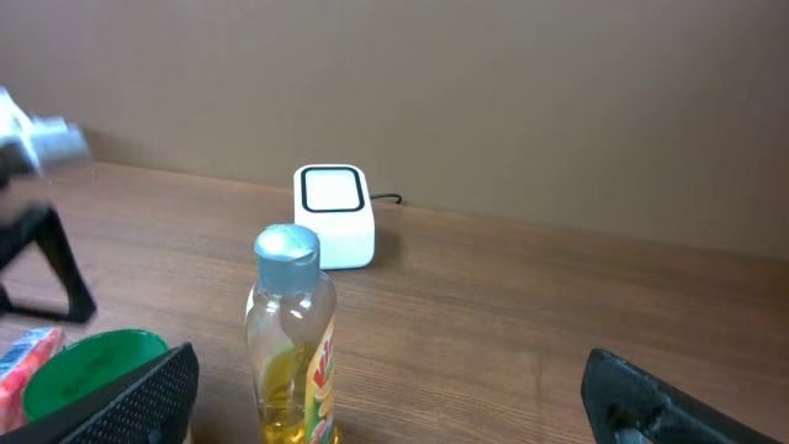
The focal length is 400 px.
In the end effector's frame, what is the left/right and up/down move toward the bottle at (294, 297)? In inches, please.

Left: 1.9 inches, down: 1.8 inches

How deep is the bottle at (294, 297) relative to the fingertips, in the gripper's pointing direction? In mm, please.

~91 millimeters

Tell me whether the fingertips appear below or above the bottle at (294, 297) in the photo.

Below

